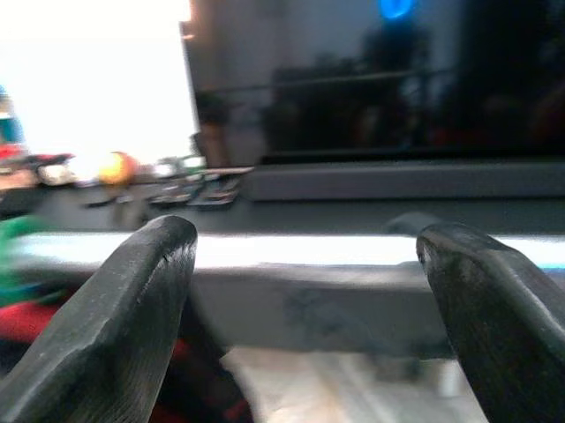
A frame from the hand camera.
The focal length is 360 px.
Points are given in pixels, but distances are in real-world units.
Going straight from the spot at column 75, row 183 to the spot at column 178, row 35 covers 583 mm.
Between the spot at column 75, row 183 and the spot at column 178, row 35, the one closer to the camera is the spot at column 178, row 35.
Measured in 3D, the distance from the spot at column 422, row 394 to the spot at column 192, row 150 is 854 mm.
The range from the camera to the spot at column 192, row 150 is 974 mm.
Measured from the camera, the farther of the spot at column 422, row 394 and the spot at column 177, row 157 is the spot at column 177, row 157.
